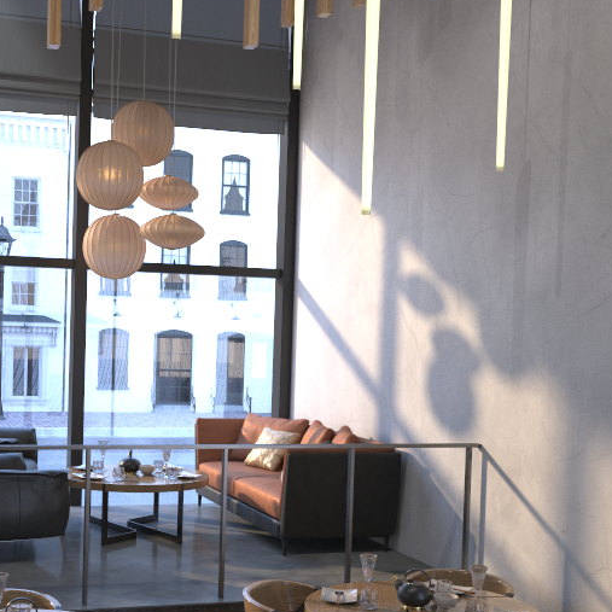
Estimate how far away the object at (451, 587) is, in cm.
534.9
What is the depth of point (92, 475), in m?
7.44
